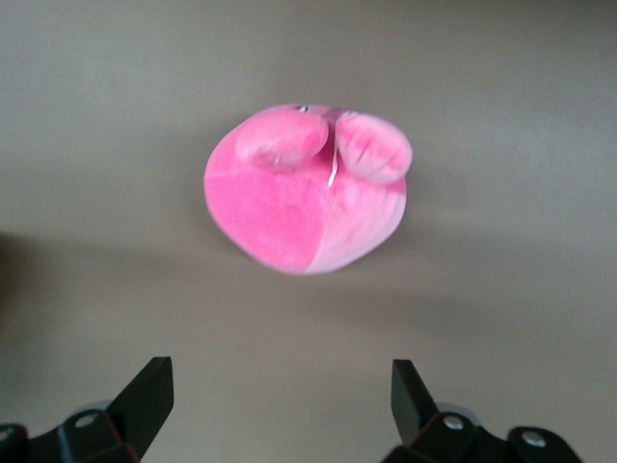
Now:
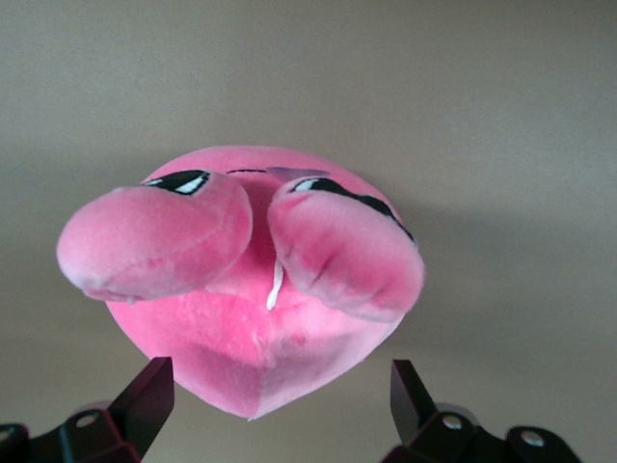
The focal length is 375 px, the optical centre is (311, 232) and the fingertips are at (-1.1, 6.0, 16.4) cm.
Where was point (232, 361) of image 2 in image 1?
[306, 218]
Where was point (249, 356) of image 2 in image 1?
[317, 213]
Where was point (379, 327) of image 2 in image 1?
[386, 212]
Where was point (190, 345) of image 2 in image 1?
[279, 211]
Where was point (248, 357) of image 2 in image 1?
[316, 214]
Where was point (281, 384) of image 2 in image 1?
[332, 235]
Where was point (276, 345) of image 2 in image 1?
[332, 207]
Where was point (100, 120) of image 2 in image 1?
[190, 92]
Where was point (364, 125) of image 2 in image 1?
[374, 99]
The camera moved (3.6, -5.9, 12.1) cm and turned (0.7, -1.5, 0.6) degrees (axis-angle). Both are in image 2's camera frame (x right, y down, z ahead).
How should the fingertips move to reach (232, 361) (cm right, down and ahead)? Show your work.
Match in image 1: (306, 218)
Lens distortion: small
Corrected for the turn = (306, 218) rotated by (-0.7, 1.5, -0.6) degrees = (316, 223)
Parallax in y = 223 - 361 = -138 px
Pixels from centre = 223 - 232 = -9 px
Depth = (focal length × move down - pixels from centre × move ahead) / parallax = (375 × (-5.9) - (-9) × 12.1) / (-138) = (-2212.5 - (-108.9)) / (-138) = -2103.6 / (-138) = 15.2 cm
Right of the camera = (x - centre x) × depth / focal length = (232 - 311) × 15.2 / 375 = -3.2 cm
Down from the camera = (y - centre y) × depth / focal length = (361 - 232) × 15.2 / 375 = 5.2 cm
From the fingertips = (right, down, depth) - fingertips = (-3.2, 5.2, 15.2) - (-1.1, 6.0, 16.4) = (-2.1, -0.8, -1.2) cm
Would closing now pinch that exact spot? maybe
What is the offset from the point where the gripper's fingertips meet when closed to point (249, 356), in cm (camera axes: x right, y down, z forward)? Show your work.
Match in image 1: (317, 213)
Lens distortion: small
Corrected for the turn = (317, 213) rotated by (-0.7, 1.5, -0.6) degrees = (327, 217)
Parallax in y = 217 - 356 = -139 px
Pixels from centre = 217 - 232 = -15 px
Depth = (focal length × move down - pixels from centre × move ahead) / parallax = (375 × (-5.9) - (-15) × 12.1) / (-139) = (-2212.5 - (-181.5)) / (-139) = -2031 / (-139) = 14.6 cm
Right of the camera = (x - centre x) × depth / focal length = (249 - 311) × 14.6 / 375 = -2.4 cm
Down from the camera = (y - centre y) × depth / focal length = (356 - 232) × 14.6 / 375 = 4.8 cm
From the fingertips = (right, down, depth) - fingertips = (-2.4, 4.8, 14.6) - (-1.1, 6.0, 16.4) = (-1.3, -1.2, -1.8) cm
Would closing now pinch that exact spot? maybe
